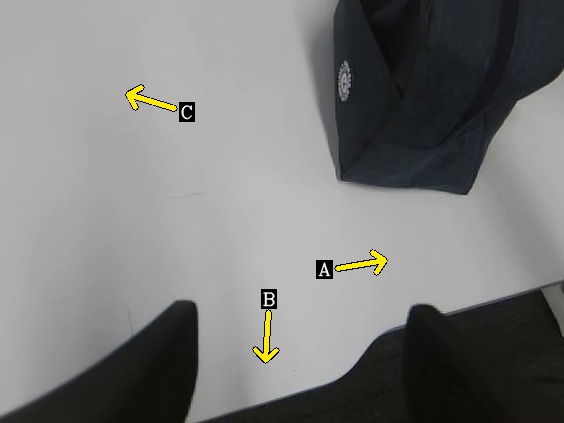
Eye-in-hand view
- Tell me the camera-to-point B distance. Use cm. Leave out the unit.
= 37.8
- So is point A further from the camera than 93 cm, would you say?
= no
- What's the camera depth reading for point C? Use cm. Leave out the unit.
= 48.7
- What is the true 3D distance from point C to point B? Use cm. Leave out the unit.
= 29.5
